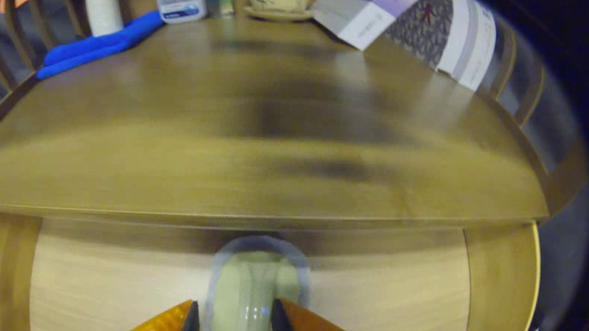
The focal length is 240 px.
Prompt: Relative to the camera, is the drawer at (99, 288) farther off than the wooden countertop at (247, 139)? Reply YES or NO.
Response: YES

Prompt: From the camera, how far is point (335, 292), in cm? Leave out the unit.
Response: 15.8

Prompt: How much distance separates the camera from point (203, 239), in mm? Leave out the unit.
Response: 168

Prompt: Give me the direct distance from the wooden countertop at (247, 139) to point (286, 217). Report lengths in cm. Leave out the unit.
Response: 3.9

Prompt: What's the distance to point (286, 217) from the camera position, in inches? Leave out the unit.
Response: 2.9

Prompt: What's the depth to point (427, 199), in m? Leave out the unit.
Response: 0.088

